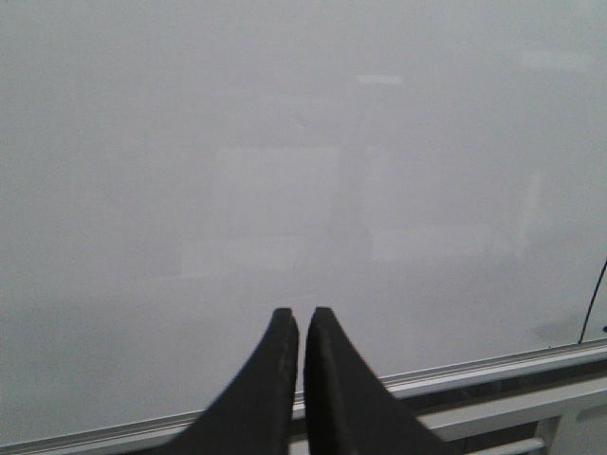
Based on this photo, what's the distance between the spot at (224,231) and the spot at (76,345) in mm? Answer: 102
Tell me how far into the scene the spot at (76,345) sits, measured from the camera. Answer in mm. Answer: 258
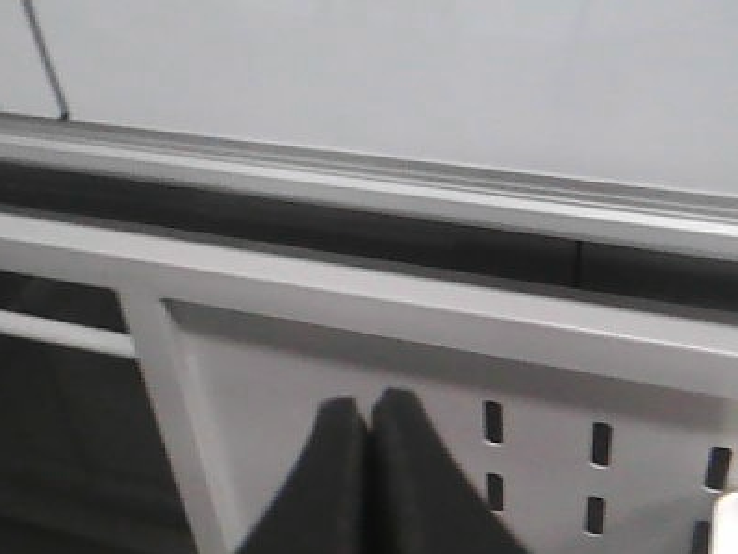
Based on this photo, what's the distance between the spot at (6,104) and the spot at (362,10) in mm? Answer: 146
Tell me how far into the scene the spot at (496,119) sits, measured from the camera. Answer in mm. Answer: 257
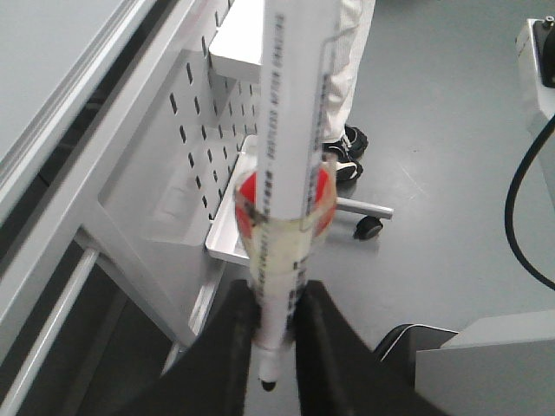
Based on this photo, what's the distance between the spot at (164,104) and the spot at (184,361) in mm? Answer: 321
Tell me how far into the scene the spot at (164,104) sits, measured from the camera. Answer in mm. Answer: 368
